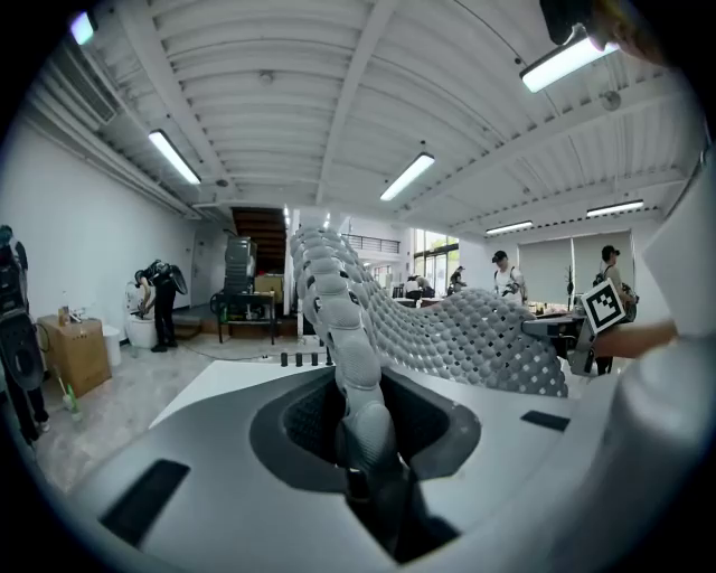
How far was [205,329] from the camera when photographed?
2.578 metres

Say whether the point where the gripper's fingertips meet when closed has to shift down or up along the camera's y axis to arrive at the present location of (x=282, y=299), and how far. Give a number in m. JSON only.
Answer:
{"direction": "down", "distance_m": 0.225}

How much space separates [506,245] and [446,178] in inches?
145.57

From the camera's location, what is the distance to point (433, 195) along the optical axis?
2.544 metres

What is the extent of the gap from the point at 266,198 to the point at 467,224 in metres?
4.636

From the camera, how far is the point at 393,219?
12.033 ft

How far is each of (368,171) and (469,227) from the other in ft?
10.076

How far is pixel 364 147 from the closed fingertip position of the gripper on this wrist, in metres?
2.451

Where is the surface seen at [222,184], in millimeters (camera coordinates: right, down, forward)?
(-1953, -1442, 1781)

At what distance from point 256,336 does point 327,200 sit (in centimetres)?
300.9

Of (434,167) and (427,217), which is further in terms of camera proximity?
(427,217)

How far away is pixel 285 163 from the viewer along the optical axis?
2.048m

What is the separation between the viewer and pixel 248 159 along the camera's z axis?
1819mm

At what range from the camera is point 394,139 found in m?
1.594

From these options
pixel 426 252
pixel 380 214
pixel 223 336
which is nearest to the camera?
pixel 223 336

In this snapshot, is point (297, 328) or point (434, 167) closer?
point (434, 167)

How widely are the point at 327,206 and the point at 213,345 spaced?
128.30 inches

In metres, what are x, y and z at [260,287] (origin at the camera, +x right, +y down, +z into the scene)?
(-1.879, 0.025, 2.910)

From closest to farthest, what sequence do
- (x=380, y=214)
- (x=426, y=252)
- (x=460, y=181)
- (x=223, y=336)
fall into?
(x=460, y=181), (x=223, y=336), (x=380, y=214), (x=426, y=252)

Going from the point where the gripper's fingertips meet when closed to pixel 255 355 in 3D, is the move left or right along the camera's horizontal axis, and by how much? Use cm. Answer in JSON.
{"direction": "left", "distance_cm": 153.4}

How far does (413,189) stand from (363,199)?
3.450 feet

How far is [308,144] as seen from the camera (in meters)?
1.707

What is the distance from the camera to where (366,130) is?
149.0 centimetres

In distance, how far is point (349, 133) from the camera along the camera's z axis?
1550mm

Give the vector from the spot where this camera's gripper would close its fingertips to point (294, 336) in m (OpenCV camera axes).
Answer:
(-1.294, 0.946, 3.027)

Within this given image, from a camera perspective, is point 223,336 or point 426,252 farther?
point 426,252

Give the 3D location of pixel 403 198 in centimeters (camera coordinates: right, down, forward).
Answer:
(85.7, -173.0, 308.1)
